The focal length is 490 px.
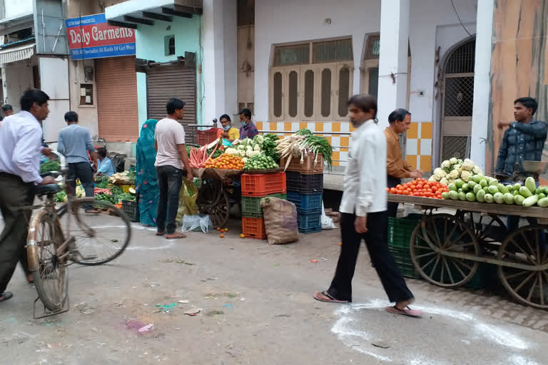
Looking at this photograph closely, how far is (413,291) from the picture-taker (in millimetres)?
5121

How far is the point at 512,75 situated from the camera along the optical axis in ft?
24.3

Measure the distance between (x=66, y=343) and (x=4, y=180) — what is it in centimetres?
167

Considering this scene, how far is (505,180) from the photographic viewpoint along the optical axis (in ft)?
18.3

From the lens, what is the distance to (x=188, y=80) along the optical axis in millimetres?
13914

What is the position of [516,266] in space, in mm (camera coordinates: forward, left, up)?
(4621, -2304, -797)

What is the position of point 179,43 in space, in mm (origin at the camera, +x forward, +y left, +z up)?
(14000, 2724, 4019)

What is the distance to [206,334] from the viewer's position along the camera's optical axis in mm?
3955

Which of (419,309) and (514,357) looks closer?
(514,357)

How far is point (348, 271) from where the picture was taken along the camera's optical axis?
14.8 feet

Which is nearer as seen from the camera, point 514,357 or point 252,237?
point 514,357

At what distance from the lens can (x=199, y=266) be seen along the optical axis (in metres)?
5.91

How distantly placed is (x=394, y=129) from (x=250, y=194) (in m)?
2.60

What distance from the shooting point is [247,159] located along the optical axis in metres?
7.62

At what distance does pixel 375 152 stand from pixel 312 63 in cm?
864

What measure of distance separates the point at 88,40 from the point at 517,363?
56.3 ft

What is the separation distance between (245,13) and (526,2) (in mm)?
8118

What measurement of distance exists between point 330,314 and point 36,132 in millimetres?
3155

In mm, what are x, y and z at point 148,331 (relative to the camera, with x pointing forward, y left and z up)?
(4004, 1032, -1226)

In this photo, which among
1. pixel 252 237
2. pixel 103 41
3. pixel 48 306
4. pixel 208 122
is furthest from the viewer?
pixel 103 41

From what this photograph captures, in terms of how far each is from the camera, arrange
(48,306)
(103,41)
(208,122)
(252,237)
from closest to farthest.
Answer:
(48,306) < (252,237) < (208,122) < (103,41)

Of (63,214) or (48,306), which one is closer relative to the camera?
(48,306)

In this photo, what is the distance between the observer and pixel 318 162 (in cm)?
776
